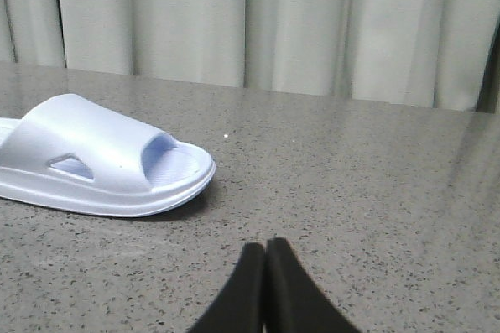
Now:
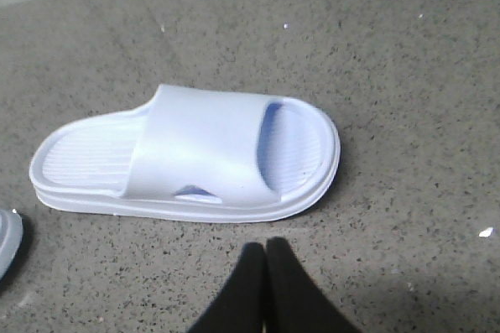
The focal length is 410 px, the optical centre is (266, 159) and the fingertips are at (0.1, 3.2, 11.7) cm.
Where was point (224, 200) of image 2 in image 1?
[97, 179]
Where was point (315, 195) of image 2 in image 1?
[183, 194]
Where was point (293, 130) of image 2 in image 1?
[177, 162]
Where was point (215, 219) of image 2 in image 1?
[76, 205]
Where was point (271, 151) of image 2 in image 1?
[154, 168]
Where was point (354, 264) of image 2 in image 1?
[200, 256]
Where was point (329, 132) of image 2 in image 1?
[208, 160]
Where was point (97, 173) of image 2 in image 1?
out of view
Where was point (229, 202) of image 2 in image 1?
[101, 182]
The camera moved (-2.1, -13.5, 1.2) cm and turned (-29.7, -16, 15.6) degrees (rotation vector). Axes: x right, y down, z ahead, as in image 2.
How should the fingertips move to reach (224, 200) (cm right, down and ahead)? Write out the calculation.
Match in image 1: (97, 179)
Lens distortion: small
With the camera's turn undone = (97, 179) rotated by (29.7, 16, -15.6) degrees = (194, -8)
Parallax in y = -8 - 200 = -208 px
Pixels from centre = -8 - 159 = -167 px
Depth = (focal length · move down - pixels from centre · move ahead) / parallax = (410 · (-13.5) - (-167) · 1.2) / (-208) = (-5535 - (-200.4)) / (-208) = -5334.6 / (-208) = 25.6 cm
Right of the camera = (x - centre x) · depth / focal length = (224 - 266) · 25.6 / 410 = -2.6 cm
Down from the camera = (y - centre y) · depth / focal length = (200 - 159) · 25.6 / 410 = 2.6 cm
From the fingertips = (right, down, depth) - fingertips = (-2.6, 2.6, 25.6) - (0.1, 3.2, 11.7) = (-2.7, -0.6, 13.9) cm
Between the fingers? no
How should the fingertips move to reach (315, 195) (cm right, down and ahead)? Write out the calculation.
Match in image 1: (183, 194)
Lens distortion: small
With the camera's turn undone = (183, 194) rotated by (29.7, 16, -15.6) degrees = (280, -21)
Parallax in y = -21 - 195 = -216 px
Pixels from centre = -21 - 159 = -180 px
Depth = (focal length · move down - pixels from centre · move ahead) / parallax = (410 · (-13.5) - (-180) · 1.2) / (-216) = (-5535 - (-216)) / (-216) = -5319 / (-216) = 24.6 cm
Right of the camera = (x - centre x) · depth / focal length = (315 - 266) · 24.6 / 410 = 2.9 cm
Down from the camera = (y - centre y) · depth / focal length = (195 - 159) · 24.6 / 410 = 2.2 cm
From the fingertips = (right, down, depth) - fingertips = (2.9, 2.2, 24.6) - (0.1, 3.2, 11.7) = (2.8, -1.0, 12.9) cm
Between the fingers? no
